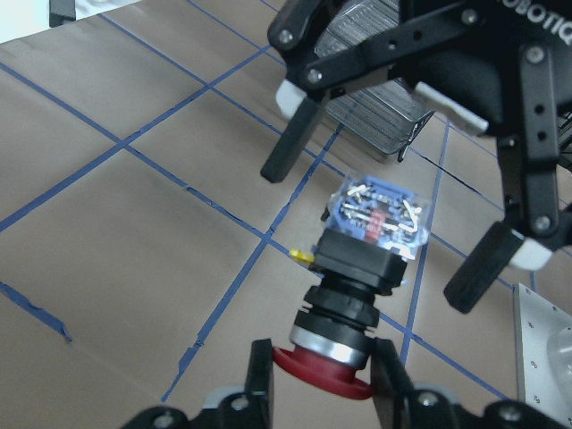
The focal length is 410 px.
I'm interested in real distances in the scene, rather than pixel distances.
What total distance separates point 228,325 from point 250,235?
0.140m

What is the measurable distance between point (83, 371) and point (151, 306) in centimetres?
9.0

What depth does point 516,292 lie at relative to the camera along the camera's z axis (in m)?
0.747

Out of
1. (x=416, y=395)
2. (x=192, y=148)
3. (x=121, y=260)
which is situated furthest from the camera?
(x=192, y=148)

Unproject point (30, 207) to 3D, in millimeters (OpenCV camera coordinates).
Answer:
(-284, -9, 456)

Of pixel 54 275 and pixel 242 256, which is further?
pixel 242 256

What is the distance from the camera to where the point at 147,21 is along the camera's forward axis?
2.584 feet

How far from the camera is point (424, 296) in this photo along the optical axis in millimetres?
644

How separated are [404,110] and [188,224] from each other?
19.26 inches

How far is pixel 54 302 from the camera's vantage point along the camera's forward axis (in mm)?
406

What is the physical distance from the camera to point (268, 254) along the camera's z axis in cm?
56.1

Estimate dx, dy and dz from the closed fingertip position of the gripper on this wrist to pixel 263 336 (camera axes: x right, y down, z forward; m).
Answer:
(-0.042, 0.082, 0.320)

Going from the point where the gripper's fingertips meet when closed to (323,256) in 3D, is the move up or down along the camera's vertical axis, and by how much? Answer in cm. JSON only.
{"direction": "up", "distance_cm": 4.3}

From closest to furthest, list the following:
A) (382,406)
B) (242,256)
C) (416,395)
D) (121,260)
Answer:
(416,395) → (382,406) → (121,260) → (242,256)

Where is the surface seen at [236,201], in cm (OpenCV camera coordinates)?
(-7.5, -2.1, 59.6)

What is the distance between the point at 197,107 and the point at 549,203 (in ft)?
2.048

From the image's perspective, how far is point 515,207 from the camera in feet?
0.517

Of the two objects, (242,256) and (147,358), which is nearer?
(147,358)

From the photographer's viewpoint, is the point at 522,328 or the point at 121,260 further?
the point at 522,328

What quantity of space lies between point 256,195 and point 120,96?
0.256 metres

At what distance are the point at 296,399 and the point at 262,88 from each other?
58.3 cm

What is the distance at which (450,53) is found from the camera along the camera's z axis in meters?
0.145

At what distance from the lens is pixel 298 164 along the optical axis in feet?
2.347

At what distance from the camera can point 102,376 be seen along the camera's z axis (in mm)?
383

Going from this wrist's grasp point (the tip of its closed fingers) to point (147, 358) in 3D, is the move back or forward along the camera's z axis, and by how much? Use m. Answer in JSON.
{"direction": "forward", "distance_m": 0.249}

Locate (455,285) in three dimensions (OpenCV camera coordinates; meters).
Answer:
(0.072, 0.030, 0.178)

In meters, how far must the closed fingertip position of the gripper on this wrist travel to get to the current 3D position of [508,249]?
0.085
